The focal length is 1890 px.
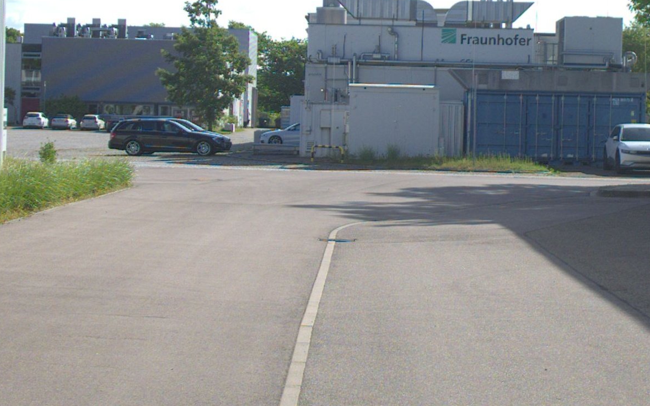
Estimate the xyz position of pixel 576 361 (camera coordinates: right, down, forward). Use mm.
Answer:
(1581, 990, 11892)

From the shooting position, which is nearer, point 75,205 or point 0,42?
point 75,205

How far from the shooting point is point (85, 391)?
1051cm

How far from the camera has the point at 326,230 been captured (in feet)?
87.8

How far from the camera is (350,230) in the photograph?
26.9 metres

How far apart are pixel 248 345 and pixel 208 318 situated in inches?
62.1

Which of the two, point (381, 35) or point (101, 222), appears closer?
point (101, 222)

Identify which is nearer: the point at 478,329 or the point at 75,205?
the point at 478,329

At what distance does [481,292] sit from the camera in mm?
16871

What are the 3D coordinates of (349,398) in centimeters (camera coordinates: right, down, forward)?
(14, 108, 1057)

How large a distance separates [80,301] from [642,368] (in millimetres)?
5257

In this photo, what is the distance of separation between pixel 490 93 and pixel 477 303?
49.8 metres

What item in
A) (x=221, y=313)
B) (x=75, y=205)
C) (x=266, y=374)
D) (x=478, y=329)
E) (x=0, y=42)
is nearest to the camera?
(x=266, y=374)

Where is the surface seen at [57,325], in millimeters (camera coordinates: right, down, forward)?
(-1893, 865, 13388)

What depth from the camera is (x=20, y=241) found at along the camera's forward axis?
70.5 ft

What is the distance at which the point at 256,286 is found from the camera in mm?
17206

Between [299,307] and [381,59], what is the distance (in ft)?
185

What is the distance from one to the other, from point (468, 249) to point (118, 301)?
8247 millimetres

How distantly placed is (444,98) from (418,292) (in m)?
48.0

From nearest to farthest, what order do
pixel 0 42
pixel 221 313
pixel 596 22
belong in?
pixel 221 313
pixel 0 42
pixel 596 22

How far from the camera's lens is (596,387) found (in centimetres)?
1076

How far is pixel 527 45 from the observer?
235ft

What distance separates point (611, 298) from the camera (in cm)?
1605
